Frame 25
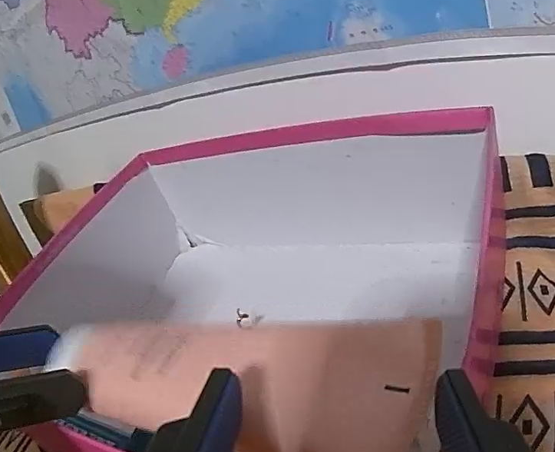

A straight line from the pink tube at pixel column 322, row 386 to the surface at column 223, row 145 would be 26.4 cm long.
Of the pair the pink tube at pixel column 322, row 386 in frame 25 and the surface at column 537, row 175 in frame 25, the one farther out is the surface at column 537, row 175 in frame 25.
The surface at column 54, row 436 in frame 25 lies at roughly 18.9 cm from the camera.
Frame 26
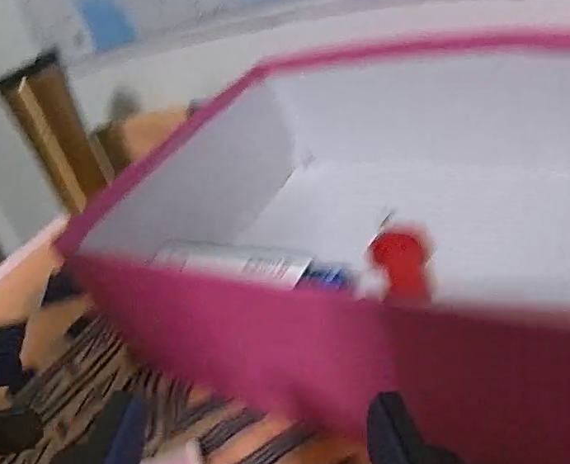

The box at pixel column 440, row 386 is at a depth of 15.6 cm.
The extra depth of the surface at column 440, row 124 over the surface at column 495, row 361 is 22.3 cm.
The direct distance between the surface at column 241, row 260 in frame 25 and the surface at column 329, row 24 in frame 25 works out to 20.3 cm.
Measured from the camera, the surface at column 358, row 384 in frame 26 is 18.1 cm away.
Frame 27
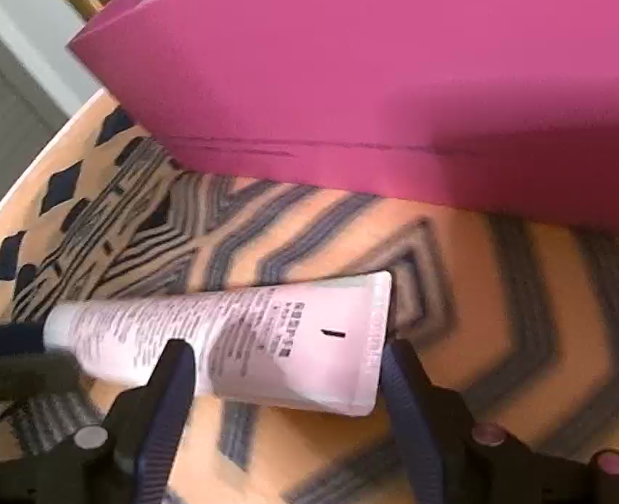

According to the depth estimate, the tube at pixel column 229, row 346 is 13.0 cm from the camera.
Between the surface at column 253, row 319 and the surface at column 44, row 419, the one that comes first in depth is the surface at column 253, row 319.
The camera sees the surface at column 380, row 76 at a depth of 11.6 cm.
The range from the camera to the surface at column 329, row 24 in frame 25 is 32.7 cm.
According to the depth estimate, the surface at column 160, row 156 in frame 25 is 39.1 cm from the camera.
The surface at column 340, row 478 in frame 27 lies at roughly 11.7 cm from the camera.
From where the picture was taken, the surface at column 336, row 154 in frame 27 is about 16.5 cm away.
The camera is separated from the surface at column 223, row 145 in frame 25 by 35.6 cm.
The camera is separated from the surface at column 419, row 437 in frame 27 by 8.4 cm.
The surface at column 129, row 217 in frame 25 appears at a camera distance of 38.6 cm.
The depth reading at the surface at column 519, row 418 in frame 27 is 10.4 cm.
